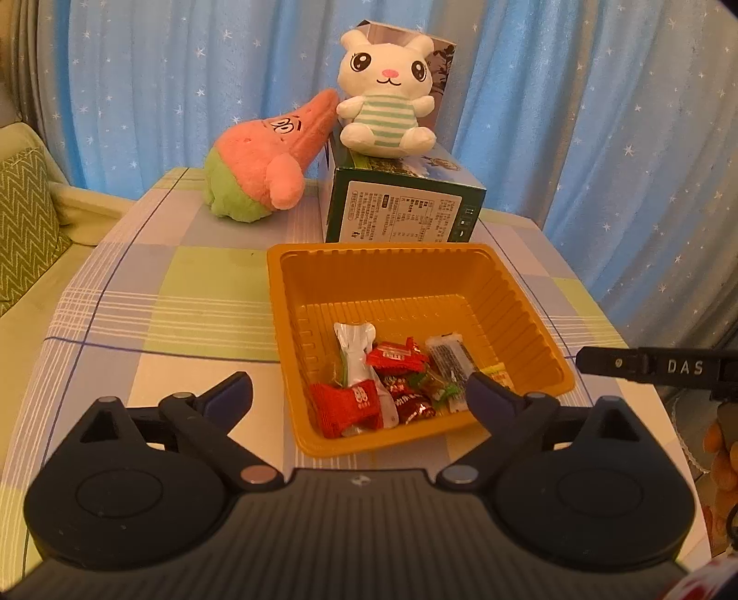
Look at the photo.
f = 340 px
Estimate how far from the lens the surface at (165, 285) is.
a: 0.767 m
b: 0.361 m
b

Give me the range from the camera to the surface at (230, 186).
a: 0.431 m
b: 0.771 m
a

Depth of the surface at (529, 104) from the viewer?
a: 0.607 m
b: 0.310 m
a

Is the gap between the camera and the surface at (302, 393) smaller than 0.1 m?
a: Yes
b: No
b

